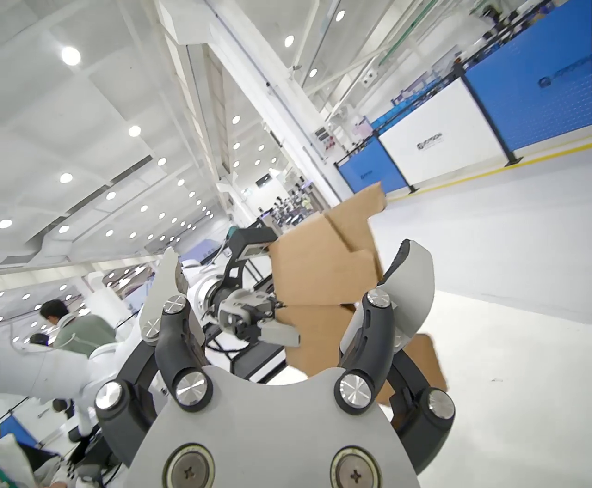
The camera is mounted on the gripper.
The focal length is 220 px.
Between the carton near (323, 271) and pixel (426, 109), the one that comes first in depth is the carton near (323, 271).
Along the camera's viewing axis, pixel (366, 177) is 4.08 meters out.
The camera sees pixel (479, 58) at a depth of 1.97 meters.
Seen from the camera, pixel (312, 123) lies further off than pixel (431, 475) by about 3.65 meters.
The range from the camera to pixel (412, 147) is 3.16 meters.
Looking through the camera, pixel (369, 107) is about 5.21 meters away.
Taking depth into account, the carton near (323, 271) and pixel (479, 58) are 3.16 meters apart.
